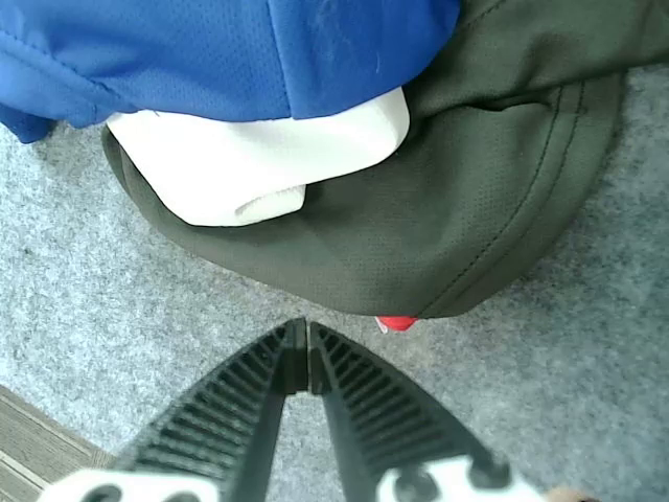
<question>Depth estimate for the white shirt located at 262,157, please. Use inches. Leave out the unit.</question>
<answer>5.6</answer>
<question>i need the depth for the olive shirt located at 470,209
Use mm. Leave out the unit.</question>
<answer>142</answer>
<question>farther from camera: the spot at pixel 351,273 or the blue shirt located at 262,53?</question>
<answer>spot at pixel 351,273</answer>
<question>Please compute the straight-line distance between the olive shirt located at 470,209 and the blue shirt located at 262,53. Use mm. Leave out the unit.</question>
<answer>74</answer>
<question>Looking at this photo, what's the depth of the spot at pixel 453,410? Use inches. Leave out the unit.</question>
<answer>7.3</answer>
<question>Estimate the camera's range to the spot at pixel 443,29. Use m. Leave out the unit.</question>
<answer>0.131</answer>
